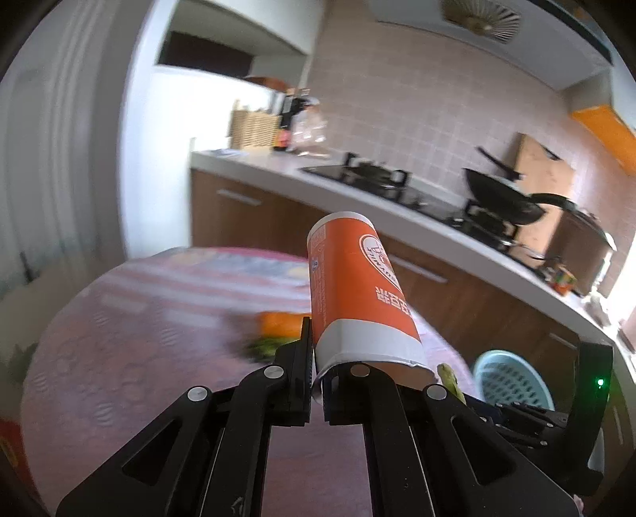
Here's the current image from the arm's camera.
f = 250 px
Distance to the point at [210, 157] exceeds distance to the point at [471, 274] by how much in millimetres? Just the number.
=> 146
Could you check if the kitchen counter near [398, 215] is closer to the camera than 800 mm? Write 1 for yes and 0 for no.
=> 1
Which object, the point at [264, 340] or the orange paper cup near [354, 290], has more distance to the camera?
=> point at [264, 340]
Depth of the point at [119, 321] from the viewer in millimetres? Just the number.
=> 210
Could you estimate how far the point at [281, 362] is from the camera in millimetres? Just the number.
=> 89
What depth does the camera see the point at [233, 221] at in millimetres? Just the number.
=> 660
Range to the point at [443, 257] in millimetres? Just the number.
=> 455
